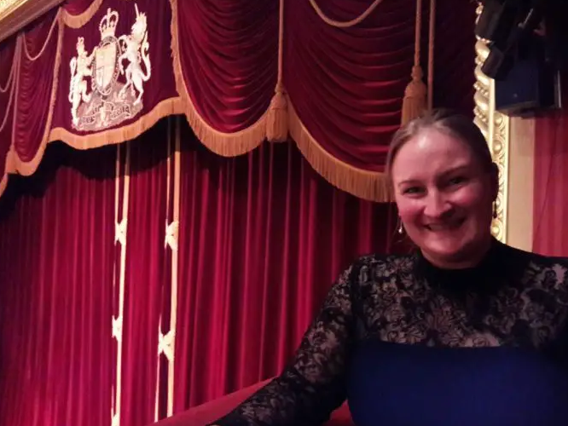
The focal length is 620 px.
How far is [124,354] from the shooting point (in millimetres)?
3104

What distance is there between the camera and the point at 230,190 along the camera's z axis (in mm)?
2503

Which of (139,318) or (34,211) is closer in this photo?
(139,318)

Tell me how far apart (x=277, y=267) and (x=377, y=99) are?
2.65ft

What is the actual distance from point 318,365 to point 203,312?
1.51 meters

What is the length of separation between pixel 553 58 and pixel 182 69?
54.6 inches

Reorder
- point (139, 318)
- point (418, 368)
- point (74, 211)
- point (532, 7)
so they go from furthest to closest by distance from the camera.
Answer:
point (74, 211)
point (139, 318)
point (532, 7)
point (418, 368)

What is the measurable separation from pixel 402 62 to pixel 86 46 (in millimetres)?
1927

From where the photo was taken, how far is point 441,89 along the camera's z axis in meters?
1.69

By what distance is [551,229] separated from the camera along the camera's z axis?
4.89ft

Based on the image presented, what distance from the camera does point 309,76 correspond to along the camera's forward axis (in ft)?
6.27

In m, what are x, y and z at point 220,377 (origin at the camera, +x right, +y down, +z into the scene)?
(-0.25, 0.65, 2.45)

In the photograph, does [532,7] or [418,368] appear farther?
[532,7]

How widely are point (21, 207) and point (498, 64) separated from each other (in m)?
3.51

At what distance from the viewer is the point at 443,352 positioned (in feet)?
3.46

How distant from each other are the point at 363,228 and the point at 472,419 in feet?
3.43

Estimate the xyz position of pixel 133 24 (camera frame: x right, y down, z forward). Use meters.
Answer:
(-0.66, -0.83, 2.71)

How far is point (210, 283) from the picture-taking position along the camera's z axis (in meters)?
2.60

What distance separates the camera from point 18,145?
3.46 meters

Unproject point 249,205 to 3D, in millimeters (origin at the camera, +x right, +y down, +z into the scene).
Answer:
(-134, -28, 2396)

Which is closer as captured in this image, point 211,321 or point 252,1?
point 252,1

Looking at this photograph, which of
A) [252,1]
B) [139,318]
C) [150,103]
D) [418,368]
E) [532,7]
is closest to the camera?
[418,368]

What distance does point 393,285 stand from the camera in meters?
1.17
